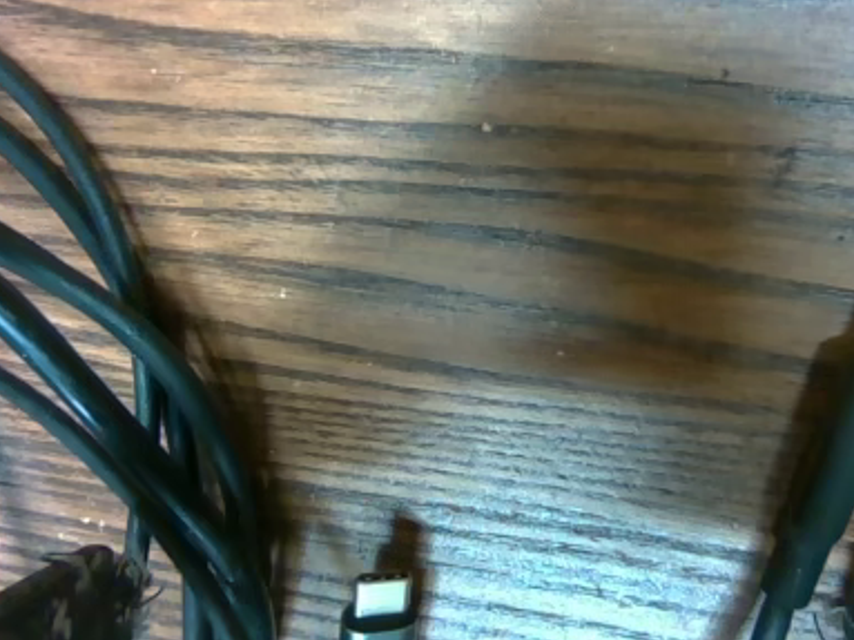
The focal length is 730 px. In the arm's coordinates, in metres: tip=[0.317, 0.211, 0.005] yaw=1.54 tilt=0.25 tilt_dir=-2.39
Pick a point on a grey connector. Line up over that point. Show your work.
Grey connector: pixel (375, 638)
Going straight down, the gripper lands at: (515, 537)
Offset right in the picture ≈ -0.020 m
Offset up in the picture ≈ -0.016 m
Picture right, in the arm's axes = (cos(yaw), sin(yaw)) = (cos(1.54), sin(1.54)) = (0.031, 1.000)
Picture up, in the arm's axes = (-sin(yaw), cos(yaw)) = (-1.000, 0.031)
Move = offset right * picture right + offset up * picture up = -0.020 * (0.031, 1.000) + (-0.016) * (-1.000, 0.031) = (0.015, -0.020) m
New position = tip + move = (0.317, 0.211) + (0.015, -0.020) = (0.332, 0.191) m
Length of the move = sqrt(0.015^2 + (-0.020)^2) = 0.025 m
Lined up before moving (within 0.02 m)? 0.025 >= 0.02, so no
